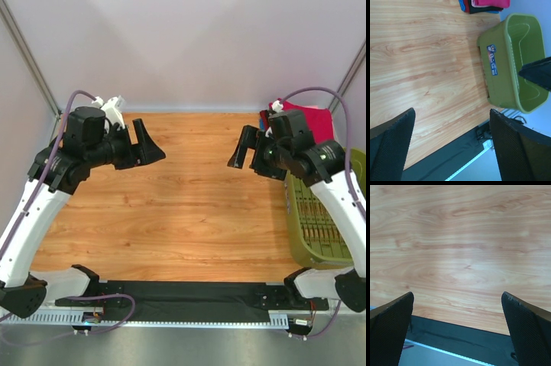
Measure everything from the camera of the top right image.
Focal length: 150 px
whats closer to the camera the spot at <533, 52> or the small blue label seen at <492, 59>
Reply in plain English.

Closer: the small blue label seen at <492, 59>

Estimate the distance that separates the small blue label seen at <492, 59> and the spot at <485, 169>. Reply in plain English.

It comes to 48.1 cm.

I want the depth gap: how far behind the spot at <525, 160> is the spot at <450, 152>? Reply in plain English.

Around 47.0 cm deeper.

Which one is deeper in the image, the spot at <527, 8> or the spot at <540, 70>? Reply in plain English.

The spot at <527, 8> is further.

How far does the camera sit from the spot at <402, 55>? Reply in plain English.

It's roughly 45.0 cm from the lens.

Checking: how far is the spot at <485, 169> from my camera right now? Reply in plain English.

Its depth is about 65.8 cm.

